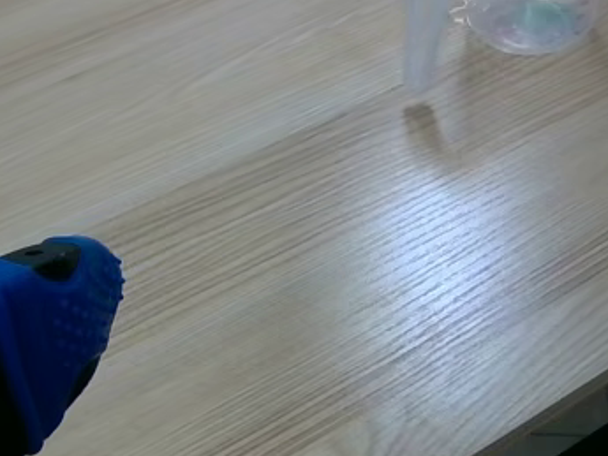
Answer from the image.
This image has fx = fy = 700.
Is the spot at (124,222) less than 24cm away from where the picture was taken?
No
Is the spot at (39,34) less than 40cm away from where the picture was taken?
No
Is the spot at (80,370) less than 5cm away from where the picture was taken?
No
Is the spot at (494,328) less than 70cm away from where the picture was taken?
Yes
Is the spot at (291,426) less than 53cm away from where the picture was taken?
Yes
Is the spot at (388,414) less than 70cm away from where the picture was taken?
Yes
